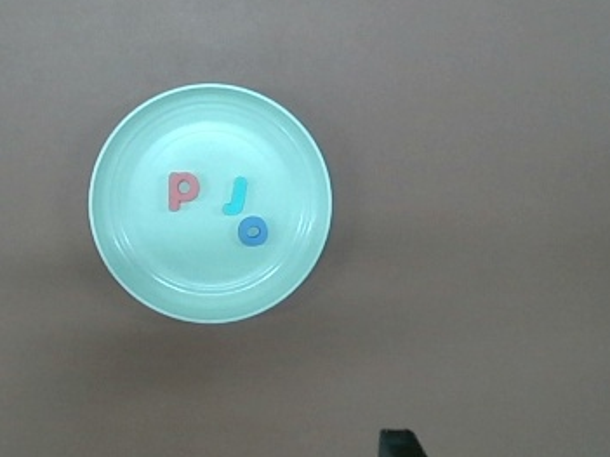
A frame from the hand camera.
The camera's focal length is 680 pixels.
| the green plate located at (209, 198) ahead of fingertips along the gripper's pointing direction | 0.404 m |
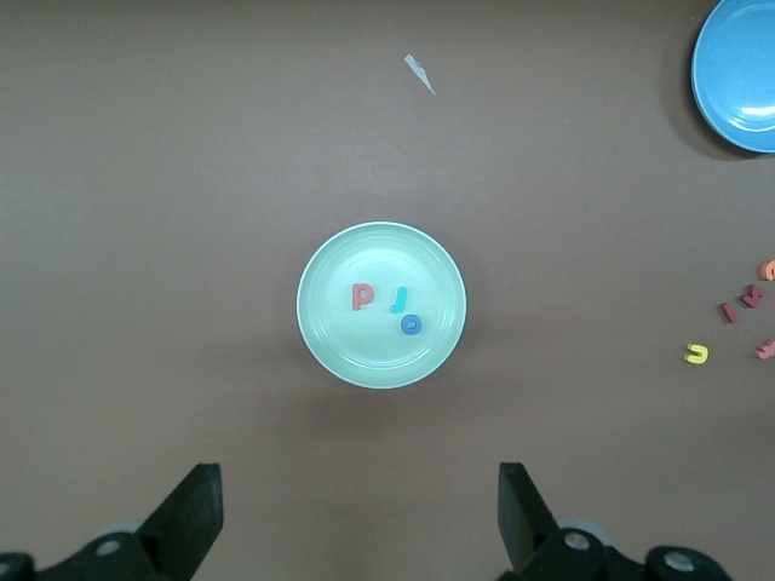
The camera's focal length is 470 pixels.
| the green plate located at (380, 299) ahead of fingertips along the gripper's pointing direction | 0.404 m |
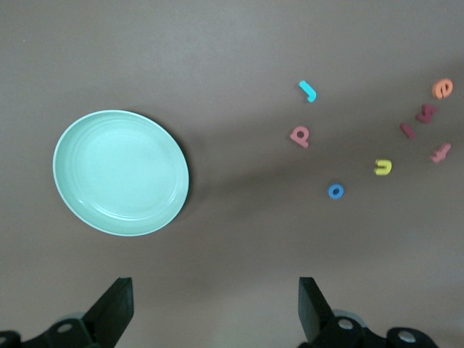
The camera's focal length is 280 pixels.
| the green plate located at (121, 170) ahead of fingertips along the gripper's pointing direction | 0.269 m |
